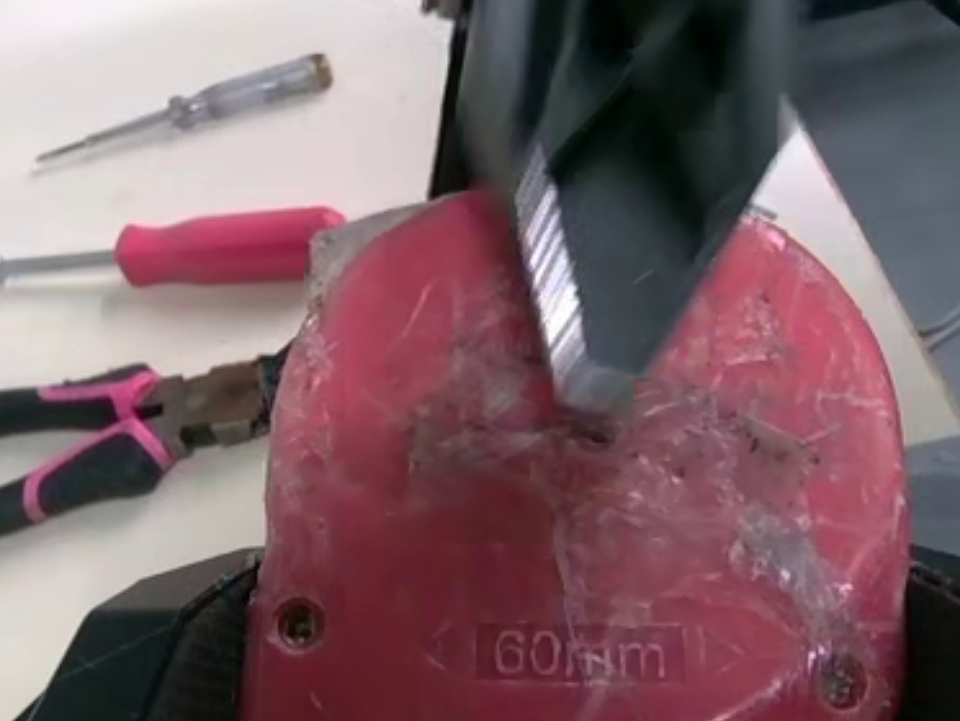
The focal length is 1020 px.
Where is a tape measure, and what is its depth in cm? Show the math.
Location: (495, 529)
Edges: (271, 470), (908, 516)
Span in the image = √((908 − 271)² + (516 − 470)²) = 639 px
True span ≈ 5.6 cm
Distance from the camera = focal length × true span / span in the image = 1020 × 5.6 / 639 = 8.9 cm
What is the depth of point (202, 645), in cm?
8.2
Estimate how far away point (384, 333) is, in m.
0.09
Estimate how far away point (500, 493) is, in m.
0.09
